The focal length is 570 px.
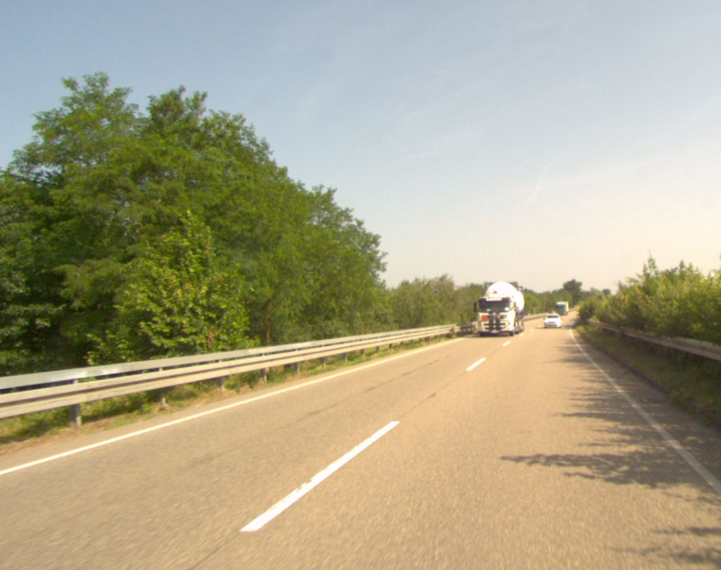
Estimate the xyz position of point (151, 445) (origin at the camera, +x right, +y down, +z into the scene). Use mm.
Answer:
(-2713, 2286, 9080)

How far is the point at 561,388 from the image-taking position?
11.6 meters

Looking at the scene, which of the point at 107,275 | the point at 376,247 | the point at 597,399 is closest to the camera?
the point at 597,399

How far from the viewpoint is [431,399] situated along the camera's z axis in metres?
11.2

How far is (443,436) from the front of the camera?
7.80 m

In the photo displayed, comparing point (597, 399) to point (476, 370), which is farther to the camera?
point (476, 370)

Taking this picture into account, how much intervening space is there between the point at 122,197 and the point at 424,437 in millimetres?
22582

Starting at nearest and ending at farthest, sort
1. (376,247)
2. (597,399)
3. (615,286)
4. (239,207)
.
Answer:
(597,399)
(615,286)
(239,207)
(376,247)

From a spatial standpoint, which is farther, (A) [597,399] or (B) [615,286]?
(B) [615,286]

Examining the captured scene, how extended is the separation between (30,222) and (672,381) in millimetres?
29391

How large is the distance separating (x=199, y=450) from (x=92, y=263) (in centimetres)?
2018

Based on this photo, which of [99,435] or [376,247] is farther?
[376,247]

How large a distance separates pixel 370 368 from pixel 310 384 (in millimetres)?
4097

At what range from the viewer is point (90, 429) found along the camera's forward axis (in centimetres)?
1126

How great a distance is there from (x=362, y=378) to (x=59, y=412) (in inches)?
305

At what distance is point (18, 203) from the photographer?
31.2 meters

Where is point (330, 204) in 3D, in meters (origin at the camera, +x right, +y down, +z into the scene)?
(-1.75, -7.30, 55.55)

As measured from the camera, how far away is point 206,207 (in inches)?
1133

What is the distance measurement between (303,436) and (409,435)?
1611mm

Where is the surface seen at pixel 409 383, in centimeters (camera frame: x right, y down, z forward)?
(134, 247, 1432)

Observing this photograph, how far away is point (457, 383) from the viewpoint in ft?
44.8

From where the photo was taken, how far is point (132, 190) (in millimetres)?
27164

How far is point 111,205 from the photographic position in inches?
1055
